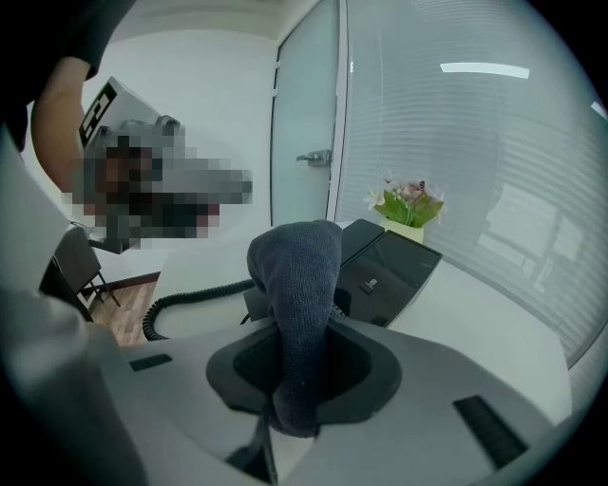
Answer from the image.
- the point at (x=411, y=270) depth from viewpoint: 119 millimetres
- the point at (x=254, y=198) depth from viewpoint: 1316 millimetres
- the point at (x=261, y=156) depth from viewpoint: 1192 millimetres
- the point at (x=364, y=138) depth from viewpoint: 459 millimetres
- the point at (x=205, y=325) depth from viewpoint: 133 millimetres
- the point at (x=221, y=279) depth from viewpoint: 205 millimetres
